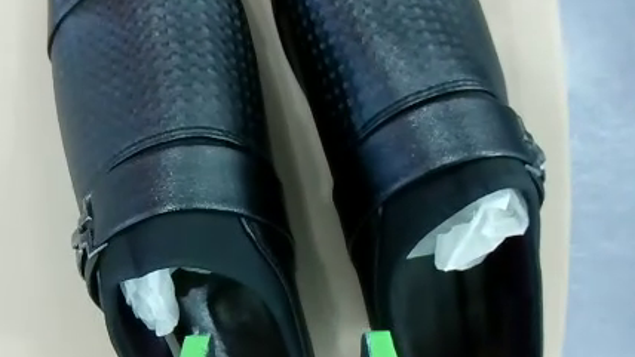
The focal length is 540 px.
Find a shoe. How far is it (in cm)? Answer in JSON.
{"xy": [181, 237], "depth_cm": 15.1}
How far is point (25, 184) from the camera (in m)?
0.244
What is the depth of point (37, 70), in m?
0.230
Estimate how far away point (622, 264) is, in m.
1.230
